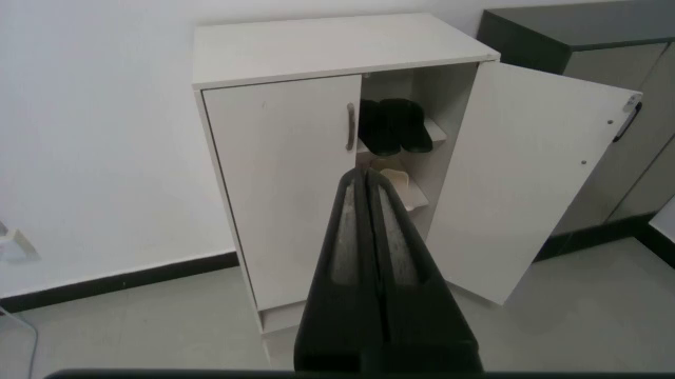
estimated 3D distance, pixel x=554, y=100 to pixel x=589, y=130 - 7.4 cm.
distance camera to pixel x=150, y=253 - 98.6 cm.
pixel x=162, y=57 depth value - 67.1 cm.
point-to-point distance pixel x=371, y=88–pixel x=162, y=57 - 45.0 cm.
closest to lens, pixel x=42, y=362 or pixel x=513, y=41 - Pixel x=513, y=41.
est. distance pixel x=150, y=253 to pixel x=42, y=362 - 36.0 cm.
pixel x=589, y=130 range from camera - 55.7 cm.
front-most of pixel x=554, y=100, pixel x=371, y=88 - Pixel x=554, y=100.
